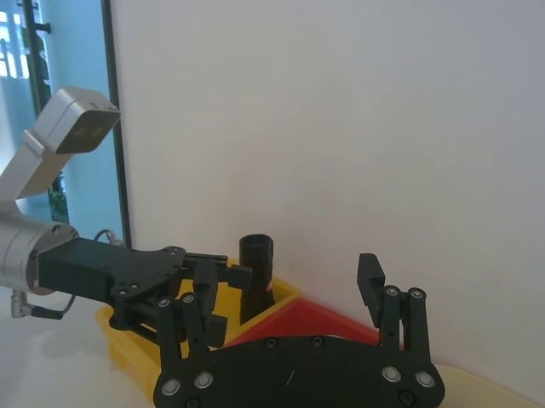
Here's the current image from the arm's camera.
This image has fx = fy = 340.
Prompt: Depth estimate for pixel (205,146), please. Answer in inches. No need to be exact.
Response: 25 in

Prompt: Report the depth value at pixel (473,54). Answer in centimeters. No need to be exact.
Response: 31 cm

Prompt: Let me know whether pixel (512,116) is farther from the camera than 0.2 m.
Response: yep

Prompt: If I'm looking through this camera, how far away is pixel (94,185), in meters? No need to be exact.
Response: 1.25 m

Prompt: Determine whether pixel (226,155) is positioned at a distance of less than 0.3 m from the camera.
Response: nope

